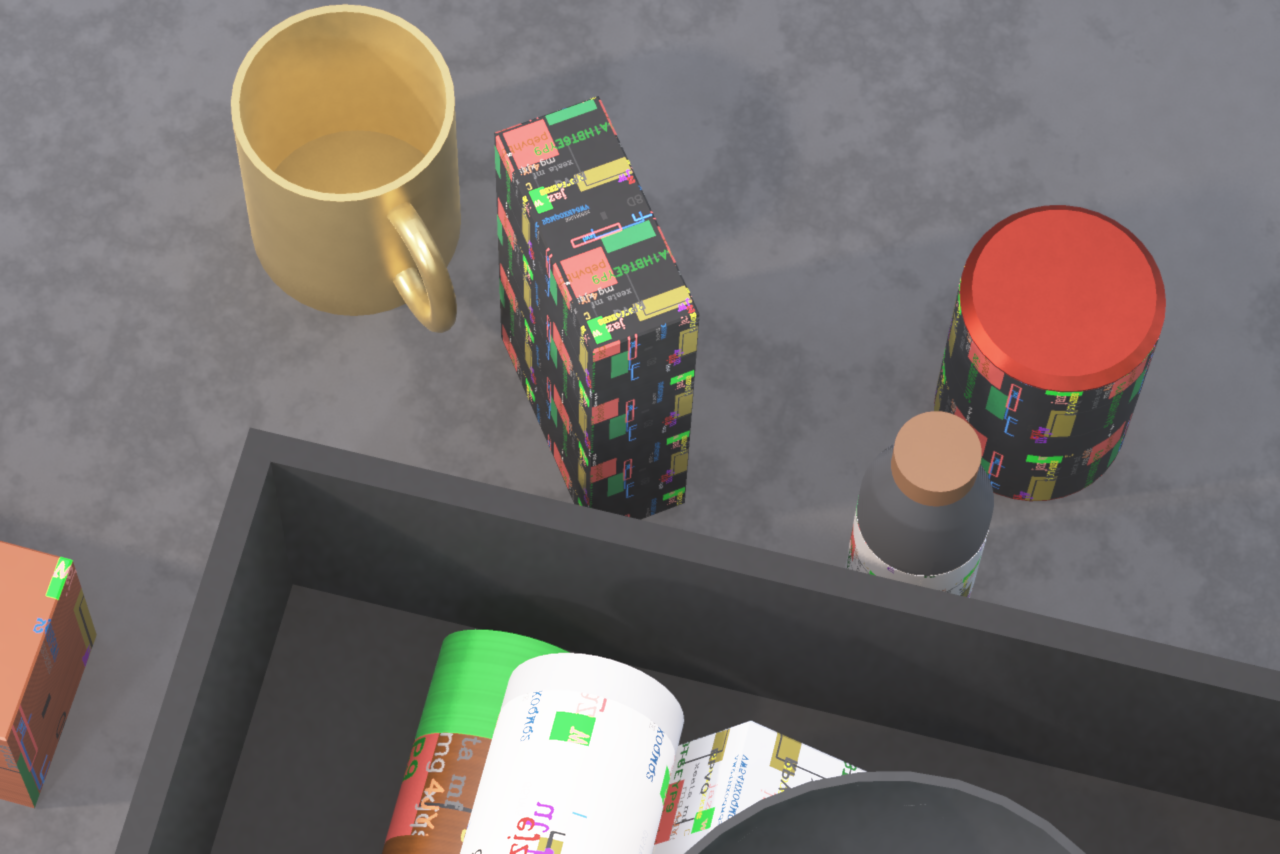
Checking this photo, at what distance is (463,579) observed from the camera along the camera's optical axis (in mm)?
1358

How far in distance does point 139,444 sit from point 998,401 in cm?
32.9

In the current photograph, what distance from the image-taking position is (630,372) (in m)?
1.29

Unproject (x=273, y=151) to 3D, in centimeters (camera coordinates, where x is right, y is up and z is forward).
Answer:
(-14.2, 10.7, 146.3)

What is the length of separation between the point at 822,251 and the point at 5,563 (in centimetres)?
34.8

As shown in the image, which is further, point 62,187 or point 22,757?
point 62,187

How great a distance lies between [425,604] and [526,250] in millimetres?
151

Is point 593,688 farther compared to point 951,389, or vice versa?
point 951,389

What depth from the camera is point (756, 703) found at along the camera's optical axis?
139.2 cm

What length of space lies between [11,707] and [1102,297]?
41.1cm

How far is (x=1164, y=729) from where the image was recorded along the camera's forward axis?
1322 mm

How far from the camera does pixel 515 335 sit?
4.644 ft

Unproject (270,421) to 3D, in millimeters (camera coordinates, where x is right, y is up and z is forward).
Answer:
(-141, 2, 1437)

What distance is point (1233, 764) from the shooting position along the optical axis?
1.34m

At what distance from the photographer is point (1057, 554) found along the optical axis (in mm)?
1421

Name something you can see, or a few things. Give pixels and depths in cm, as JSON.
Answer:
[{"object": "box", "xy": [595, 312], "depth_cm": 127.1}, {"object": "bottle", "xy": [924, 507], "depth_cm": 129.6}]

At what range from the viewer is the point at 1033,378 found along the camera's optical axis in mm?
1332

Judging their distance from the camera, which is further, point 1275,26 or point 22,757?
point 1275,26
